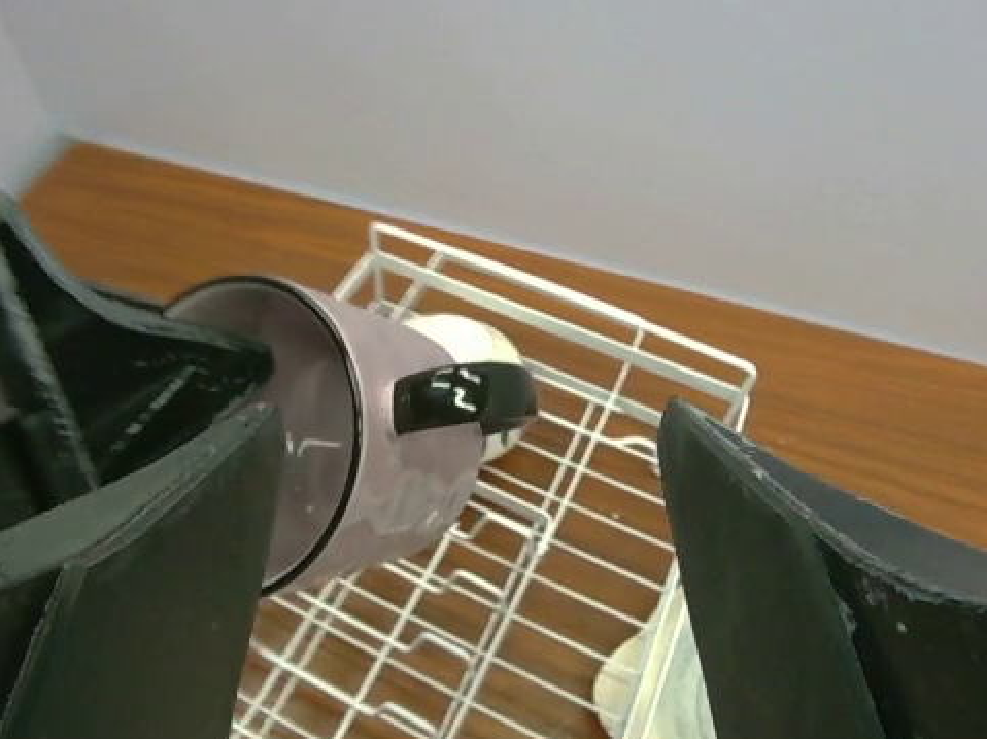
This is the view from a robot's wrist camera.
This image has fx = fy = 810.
1. Let's figure out how wide the black handle is. (in inches) Tell me briefly.
Roughly 0.6 inches.
2. between the dish rack and the black handle which is further from camera
Tell me briefly.
The dish rack is deeper.
3. Estimate the physical length of the black handle from the picture. (in inches) Tell me briefly.
It comes to about 1.5 inches.
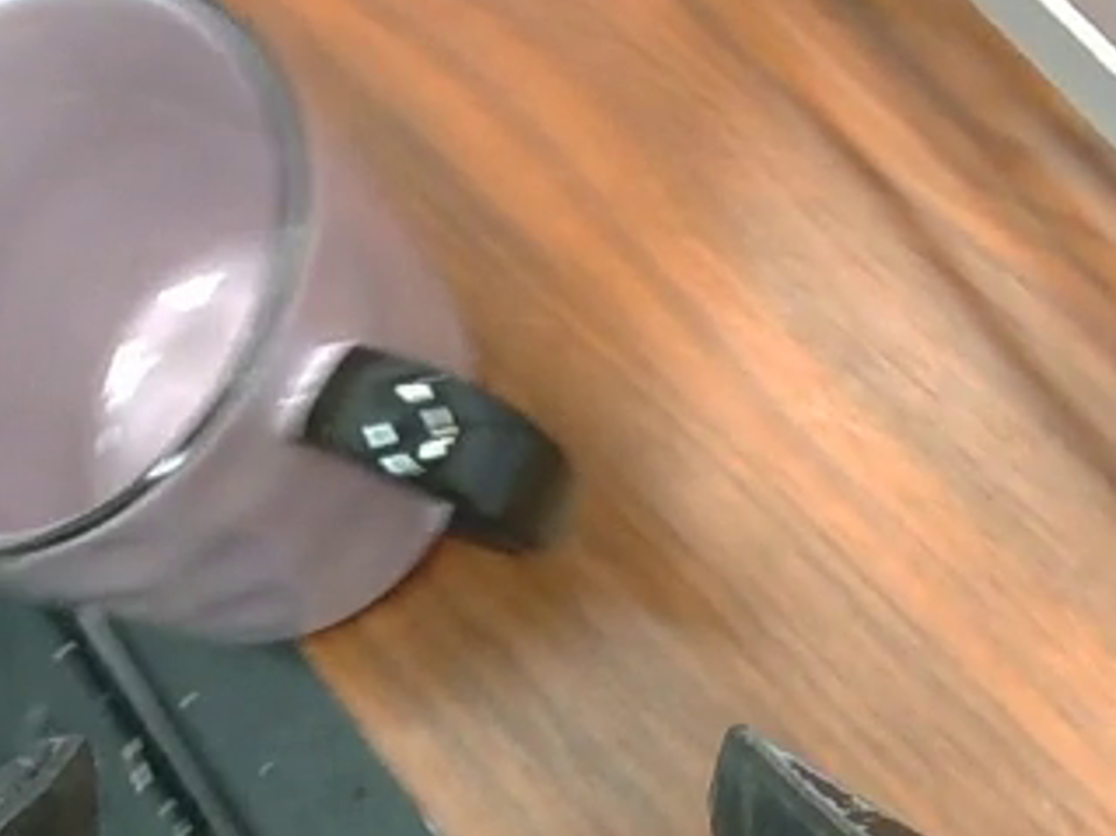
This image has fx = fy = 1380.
4. between the purple cup and the black handle at column 404, row 418 which is further from camera
Tell me briefly.
The purple cup is deeper.
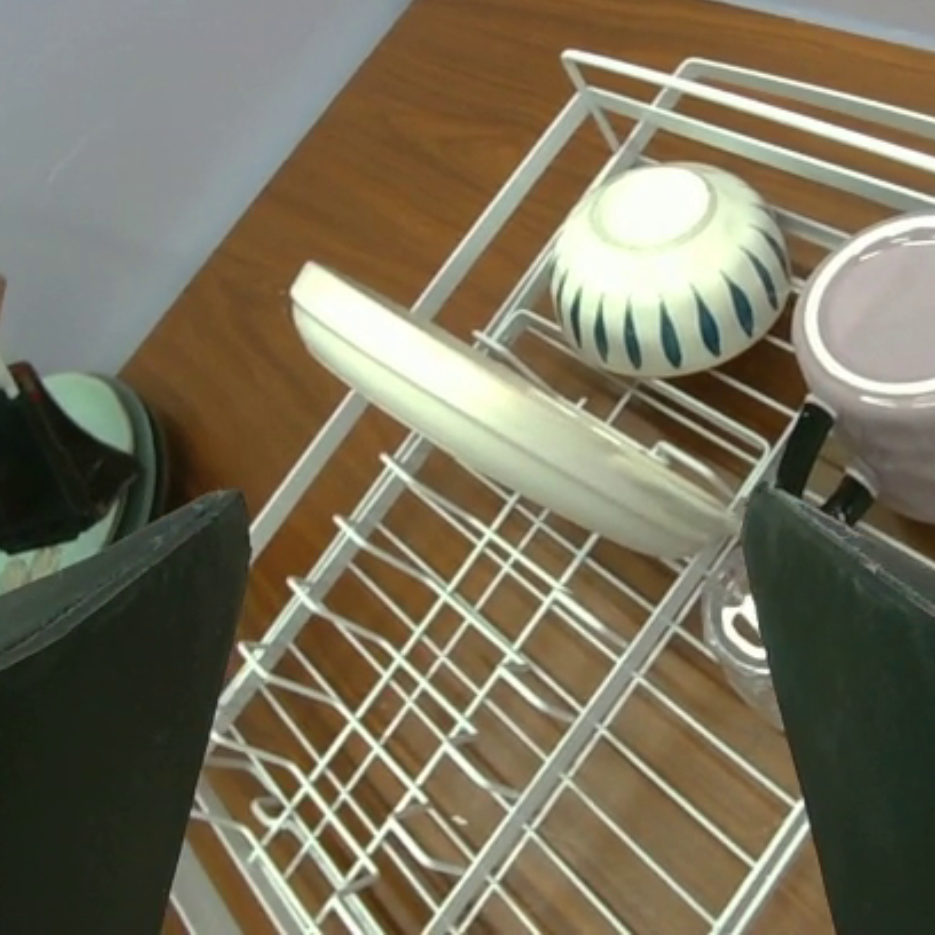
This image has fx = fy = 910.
5. between the dish rack and the white bowl at column 670, row 283 which is further from camera
Tell me briefly.
The dish rack is deeper.
